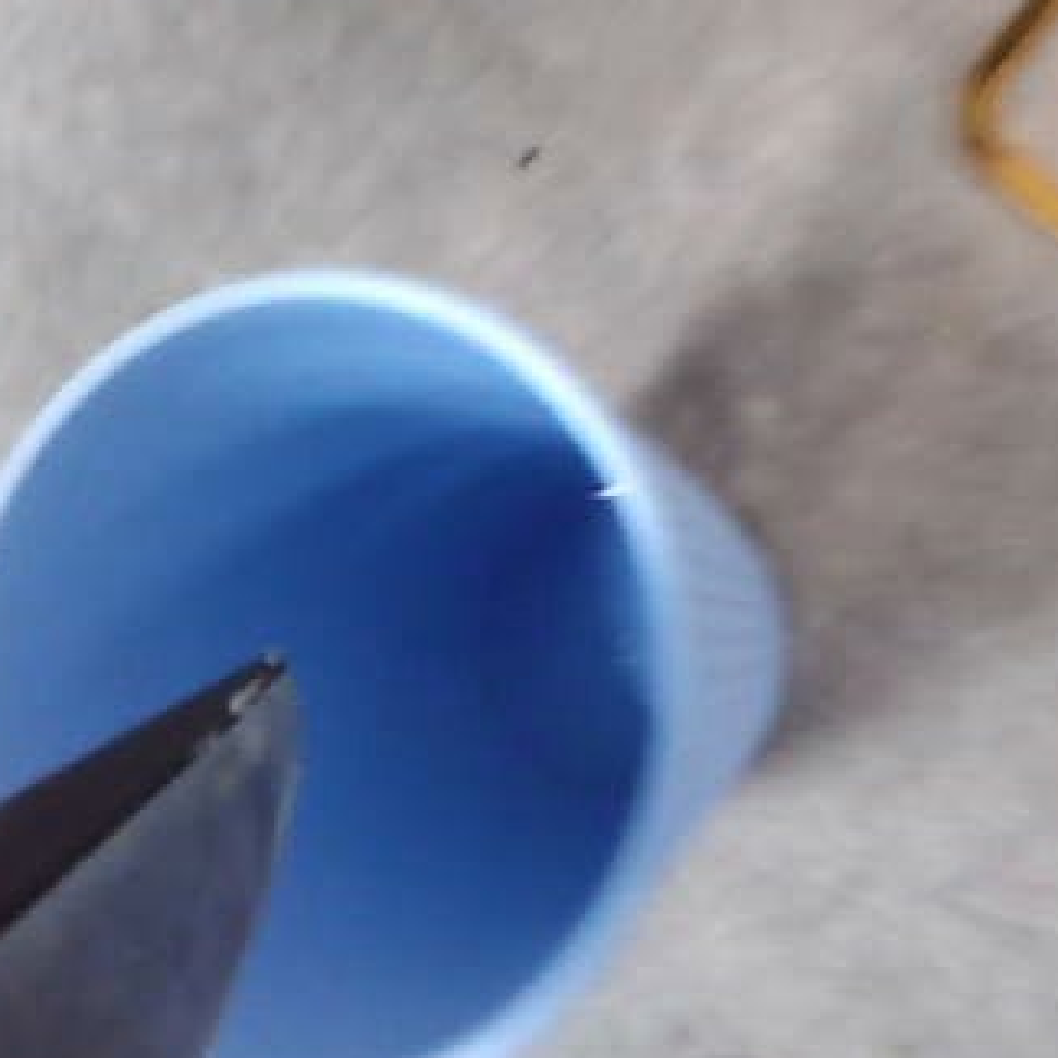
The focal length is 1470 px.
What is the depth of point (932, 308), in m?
0.240
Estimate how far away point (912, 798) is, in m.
0.234
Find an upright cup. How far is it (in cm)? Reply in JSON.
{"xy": [347, 680], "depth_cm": 21.4}
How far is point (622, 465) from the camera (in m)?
0.144
